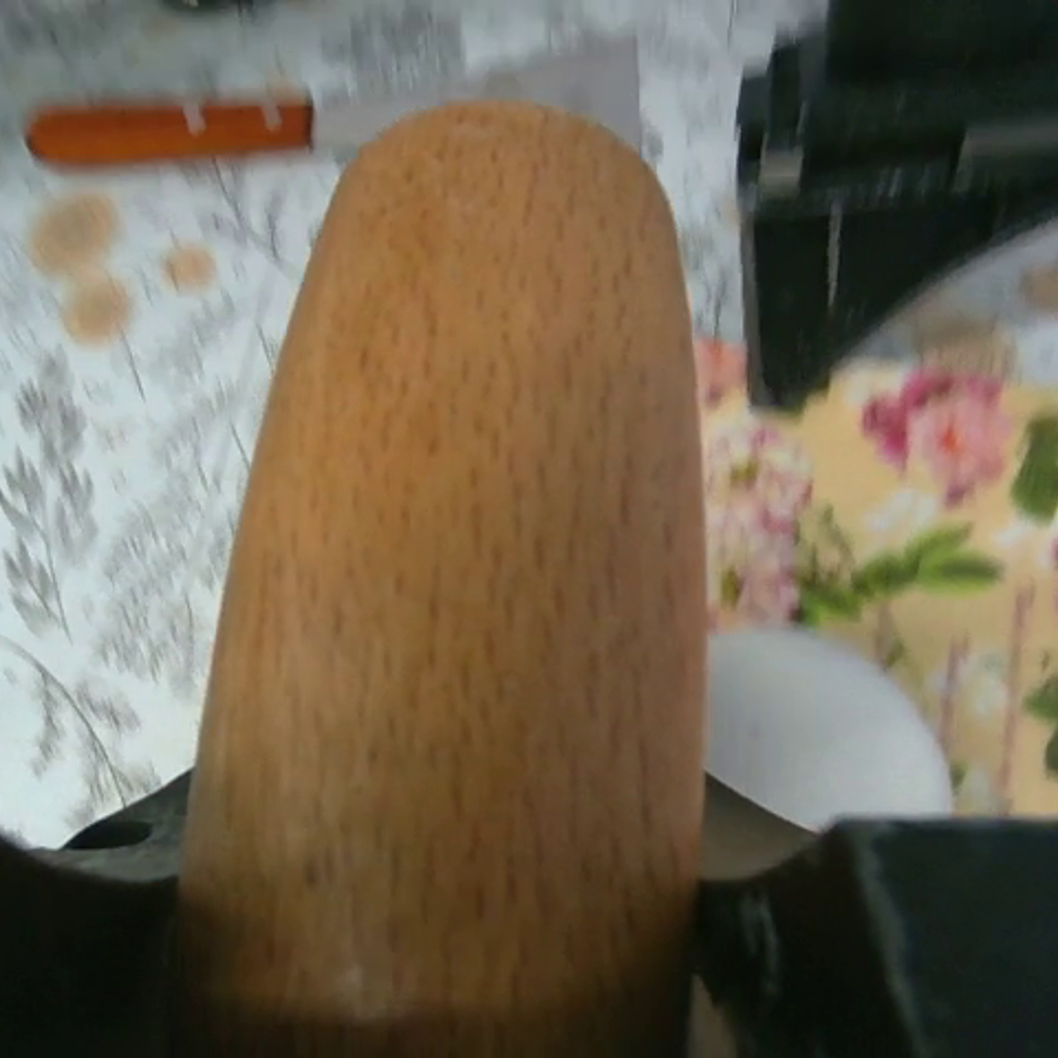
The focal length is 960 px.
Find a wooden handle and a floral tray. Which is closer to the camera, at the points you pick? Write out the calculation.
Wooden handle: pixel (111, 133), depth ≈ 36.9 cm
Floral tray: pixel (922, 523), depth ≈ 29.1 cm
Depths: 29.1 < 36.9
Closer to the camera: floral tray
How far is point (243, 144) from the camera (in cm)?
36.8
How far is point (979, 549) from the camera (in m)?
0.29
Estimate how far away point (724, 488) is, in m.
0.30
